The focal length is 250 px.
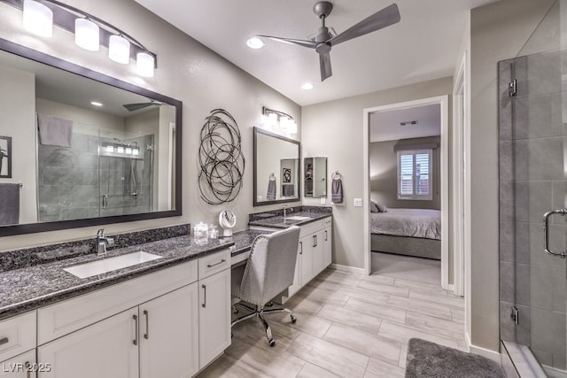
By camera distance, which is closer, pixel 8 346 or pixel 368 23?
pixel 8 346

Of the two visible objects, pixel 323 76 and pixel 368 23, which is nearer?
pixel 368 23

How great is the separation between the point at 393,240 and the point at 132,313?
4.24 metres

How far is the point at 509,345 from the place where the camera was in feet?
5.87

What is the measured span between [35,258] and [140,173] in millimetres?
782

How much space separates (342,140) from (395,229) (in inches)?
76.8

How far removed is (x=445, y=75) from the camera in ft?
10.1

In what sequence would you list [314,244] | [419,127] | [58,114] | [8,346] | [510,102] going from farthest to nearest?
1. [419,127]
2. [314,244]
3. [510,102]
4. [58,114]
5. [8,346]

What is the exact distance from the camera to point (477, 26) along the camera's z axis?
1.92m

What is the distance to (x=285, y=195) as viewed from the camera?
3.72m

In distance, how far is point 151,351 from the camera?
4.44ft

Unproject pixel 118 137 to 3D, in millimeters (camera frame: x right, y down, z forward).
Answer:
(-1174, -365, 1763)

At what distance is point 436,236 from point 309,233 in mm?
2432

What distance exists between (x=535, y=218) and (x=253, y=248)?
6.64 ft

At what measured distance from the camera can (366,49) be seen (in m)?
2.46

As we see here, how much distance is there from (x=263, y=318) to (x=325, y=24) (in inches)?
102

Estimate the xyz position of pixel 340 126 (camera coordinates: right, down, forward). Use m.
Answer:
(0.88, -0.97, 3.83)

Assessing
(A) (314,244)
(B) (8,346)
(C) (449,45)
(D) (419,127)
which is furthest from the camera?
(D) (419,127)

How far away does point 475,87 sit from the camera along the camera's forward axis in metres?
1.92

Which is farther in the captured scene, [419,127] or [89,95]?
[419,127]

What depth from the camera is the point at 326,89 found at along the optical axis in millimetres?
3479

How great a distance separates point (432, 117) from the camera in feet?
16.0

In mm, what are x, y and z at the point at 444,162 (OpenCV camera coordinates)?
(2036, -337, 3143)
